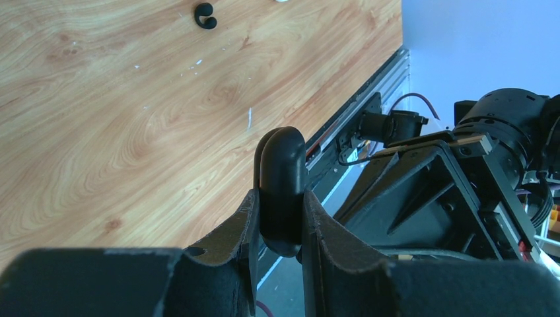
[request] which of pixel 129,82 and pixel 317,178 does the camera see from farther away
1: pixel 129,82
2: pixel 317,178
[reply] 2: pixel 317,178
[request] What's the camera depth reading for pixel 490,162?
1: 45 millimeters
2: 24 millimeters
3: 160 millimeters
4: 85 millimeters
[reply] 3: 160 millimeters
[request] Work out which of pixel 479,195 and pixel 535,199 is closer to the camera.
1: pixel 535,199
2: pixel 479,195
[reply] 2: pixel 479,195
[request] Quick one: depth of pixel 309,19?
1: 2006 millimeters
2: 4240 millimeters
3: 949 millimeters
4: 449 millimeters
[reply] 4: 449 millimeters
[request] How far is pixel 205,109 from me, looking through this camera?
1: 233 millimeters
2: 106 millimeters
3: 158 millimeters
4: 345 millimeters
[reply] 4: 345 millimeters
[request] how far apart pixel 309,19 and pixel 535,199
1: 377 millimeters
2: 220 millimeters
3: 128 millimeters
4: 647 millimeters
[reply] 1: 377 millimeters
